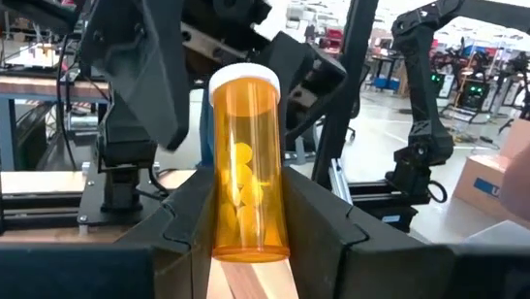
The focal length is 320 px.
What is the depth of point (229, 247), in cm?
8.7
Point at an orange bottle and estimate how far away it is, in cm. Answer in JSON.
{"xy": [246, 168], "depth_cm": 9.6}
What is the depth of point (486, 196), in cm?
255.1
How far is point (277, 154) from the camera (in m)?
0.10
